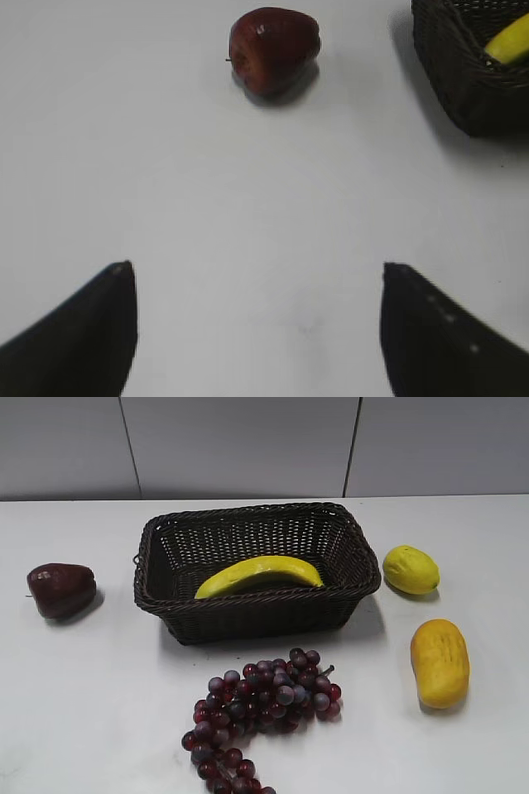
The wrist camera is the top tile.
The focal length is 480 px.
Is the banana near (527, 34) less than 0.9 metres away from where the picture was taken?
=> Yes.
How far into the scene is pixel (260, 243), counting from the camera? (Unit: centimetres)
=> 37.7 centimetres.
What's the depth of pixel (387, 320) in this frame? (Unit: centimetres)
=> 11.6 centimetres.
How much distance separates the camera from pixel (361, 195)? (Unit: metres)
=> 0.400 metres.
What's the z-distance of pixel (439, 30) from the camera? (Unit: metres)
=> 0.395 metres.
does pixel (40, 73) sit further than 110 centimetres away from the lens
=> No.
